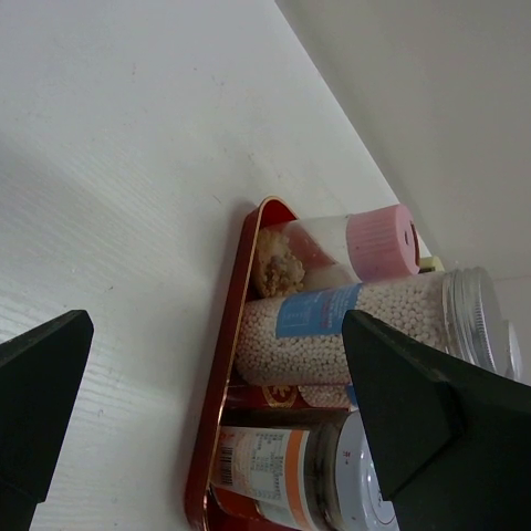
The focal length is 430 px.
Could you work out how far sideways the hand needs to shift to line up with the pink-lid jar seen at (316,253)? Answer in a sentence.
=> In the left-right direction, the pink-lid jar seen at (316,253) is displaced from the claw by 6.6 centimeters right.
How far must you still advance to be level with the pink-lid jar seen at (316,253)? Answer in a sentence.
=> Only counting the approach direction, the pink-lid jar seen at (316,253) is forward of the fingertip plane by 11.8 centimeters.
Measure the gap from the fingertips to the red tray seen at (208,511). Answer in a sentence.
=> Measured at the fingertips, my distance to the red tray seen at (208,511) is 15.0 centimeters.
